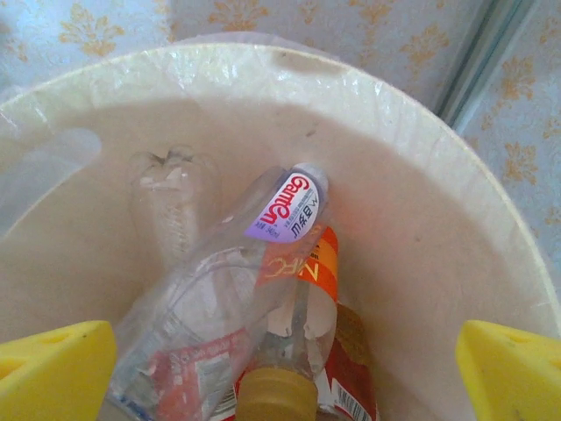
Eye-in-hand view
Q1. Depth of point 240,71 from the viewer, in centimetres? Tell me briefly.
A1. Point 240,71 has a depth from the camera of 19 cm.

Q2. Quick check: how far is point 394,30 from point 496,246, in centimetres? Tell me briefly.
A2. Between point 394,30 and point 496,246, the distance is 33 cm.

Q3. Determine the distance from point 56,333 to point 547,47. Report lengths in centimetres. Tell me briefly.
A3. As the crow flies, point 56,333 to point 547,47 is 44 cm.

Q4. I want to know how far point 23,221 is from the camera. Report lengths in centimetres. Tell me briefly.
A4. From the viewpoint of this photo, point 23,221 is 19 cm away.

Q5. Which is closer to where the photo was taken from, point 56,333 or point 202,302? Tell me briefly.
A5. The nearer to the camera, of point 56,333 and point 202,302, is point 56,333.

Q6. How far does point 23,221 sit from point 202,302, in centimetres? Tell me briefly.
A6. Going straight from point 202,302 to point 23,221 covers 12 cm.

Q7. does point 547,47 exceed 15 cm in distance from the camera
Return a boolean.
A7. true

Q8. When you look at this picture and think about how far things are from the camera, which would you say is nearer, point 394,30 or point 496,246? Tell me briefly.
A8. Of point 394,30 and point 496,246, the lower depth value goes to point 496,246.

